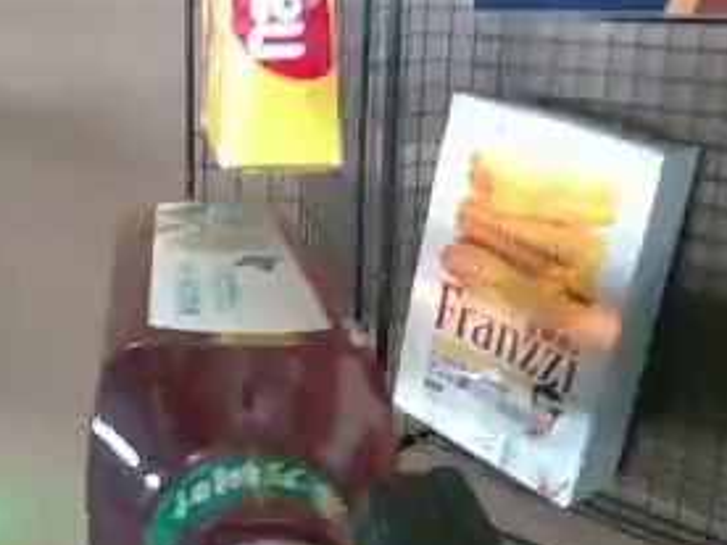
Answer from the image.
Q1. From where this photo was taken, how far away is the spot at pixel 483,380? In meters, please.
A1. 0.474 metres

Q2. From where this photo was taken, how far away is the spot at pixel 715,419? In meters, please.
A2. 0.463 metres

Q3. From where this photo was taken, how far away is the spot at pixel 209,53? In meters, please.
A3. 0.319 metres

